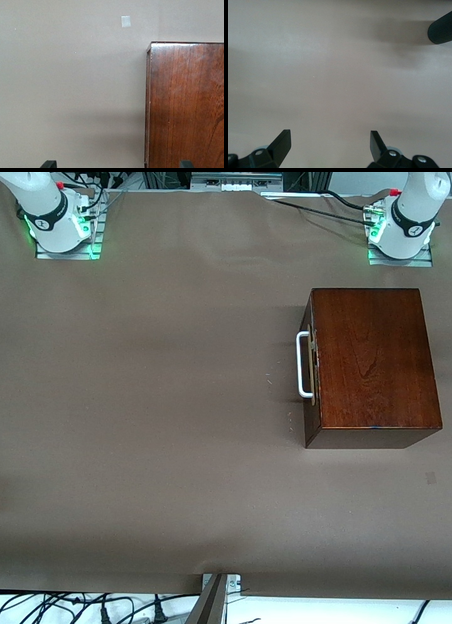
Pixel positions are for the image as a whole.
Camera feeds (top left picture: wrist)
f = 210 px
Query: In this wrist-cam shot, is the dark reddish-brown wooden box @ column 216, row 124 on the left or the right side of the fingers?
Result: Right.
Query: find the forward offset of the dark reddish-brown wooden box @ column 216, row 124 from the fingertips along the gripper's pointing direction
Result: ~23.0 cm.
